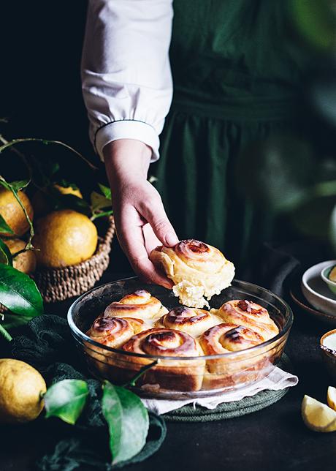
The piece of torn pastry near 194,270 is roughly four inches across.
The real-world distance between the piece of torn pastry near 194,270 and the baked roll near 165,366 is approximately seven inches.
The longest side of the glass baking dish near 180,367 is approximately nine inches.
The estimate for the length of the baked roll near 165,366 is four inches.
